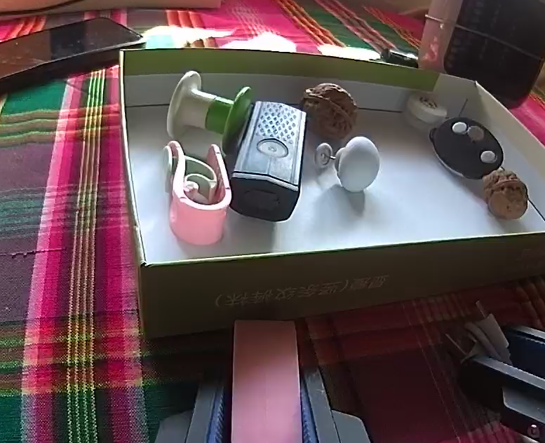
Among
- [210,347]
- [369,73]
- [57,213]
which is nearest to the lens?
[210,347]

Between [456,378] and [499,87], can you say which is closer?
[456,378]

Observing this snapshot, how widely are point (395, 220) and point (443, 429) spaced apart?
0.10m

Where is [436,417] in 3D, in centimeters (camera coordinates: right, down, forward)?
(5.7, 6.6, 13.0)

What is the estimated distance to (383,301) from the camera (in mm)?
155

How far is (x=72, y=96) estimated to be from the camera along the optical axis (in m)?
0.23

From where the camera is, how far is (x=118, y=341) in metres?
0.13

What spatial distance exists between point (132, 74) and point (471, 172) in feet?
0.64

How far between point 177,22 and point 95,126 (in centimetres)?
18.3

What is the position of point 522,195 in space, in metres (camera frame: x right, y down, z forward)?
(0.137, -0.018, 0.210)

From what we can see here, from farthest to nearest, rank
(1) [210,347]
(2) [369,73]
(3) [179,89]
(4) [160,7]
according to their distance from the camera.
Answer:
(4) [160,7] > (2) [369,73] > (3) [179,89] > (1) [210,347]

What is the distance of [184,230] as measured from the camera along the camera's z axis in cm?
15.6

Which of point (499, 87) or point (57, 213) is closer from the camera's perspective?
point (57, 213)

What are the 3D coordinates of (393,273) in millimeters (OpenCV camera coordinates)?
(41, 17, 142)

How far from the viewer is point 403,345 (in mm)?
149

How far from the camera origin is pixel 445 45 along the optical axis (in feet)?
1.03

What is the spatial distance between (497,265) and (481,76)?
0.766 feet

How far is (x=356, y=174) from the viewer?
0.20 meters

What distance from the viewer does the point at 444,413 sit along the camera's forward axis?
13.2 cm

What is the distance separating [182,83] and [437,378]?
162mm

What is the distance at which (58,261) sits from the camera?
14.5 cm

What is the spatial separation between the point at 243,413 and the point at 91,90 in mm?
212
